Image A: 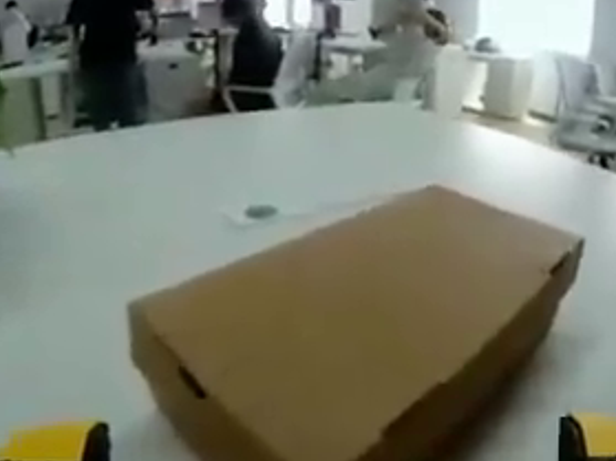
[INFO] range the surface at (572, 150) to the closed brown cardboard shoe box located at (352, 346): 2948 mm
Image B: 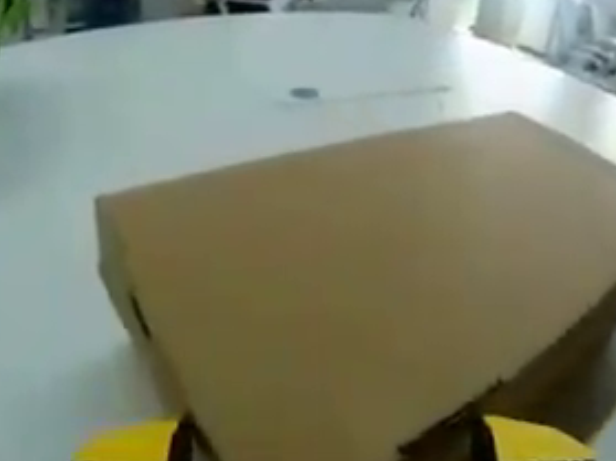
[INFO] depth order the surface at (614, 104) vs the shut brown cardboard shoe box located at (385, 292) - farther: the surface at (614, 104)
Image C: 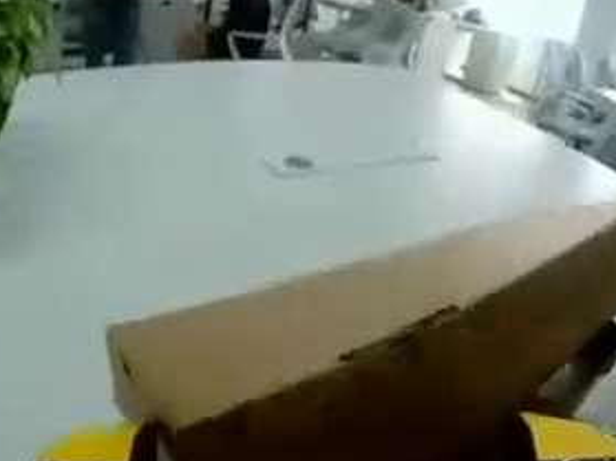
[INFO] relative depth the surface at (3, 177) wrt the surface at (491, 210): -103 mm
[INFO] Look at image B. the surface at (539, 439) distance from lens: 93 mm
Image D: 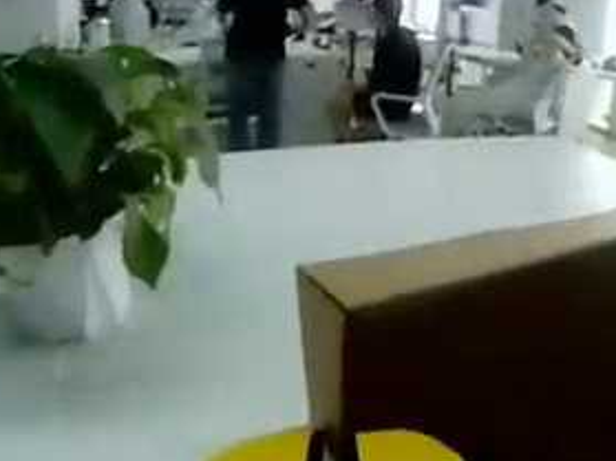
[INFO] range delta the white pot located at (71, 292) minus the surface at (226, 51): -2154 mm
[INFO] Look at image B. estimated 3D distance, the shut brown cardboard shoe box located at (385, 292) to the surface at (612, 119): 738 mm
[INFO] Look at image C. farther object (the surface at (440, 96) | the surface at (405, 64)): the surface at (405, 64)
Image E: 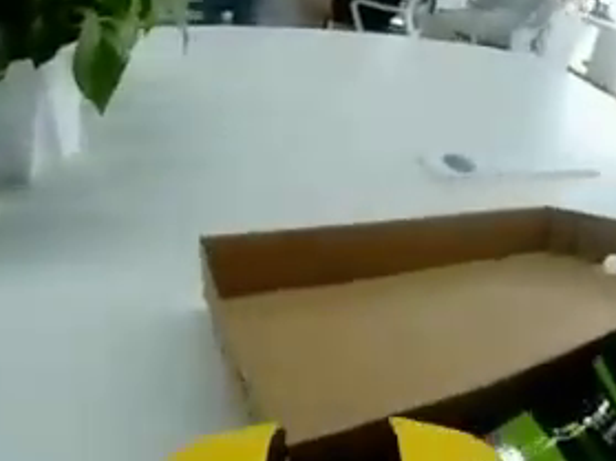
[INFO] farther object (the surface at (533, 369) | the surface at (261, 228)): the surface at (261, 228)
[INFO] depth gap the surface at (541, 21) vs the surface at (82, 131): 2261 mm
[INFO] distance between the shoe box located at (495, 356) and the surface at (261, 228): 233 mm
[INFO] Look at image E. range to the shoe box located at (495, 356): 203 mm
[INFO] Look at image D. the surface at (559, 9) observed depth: 2865 mm
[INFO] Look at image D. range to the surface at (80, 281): 411 mm
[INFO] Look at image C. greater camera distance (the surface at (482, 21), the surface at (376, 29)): the surface at (482, 21)
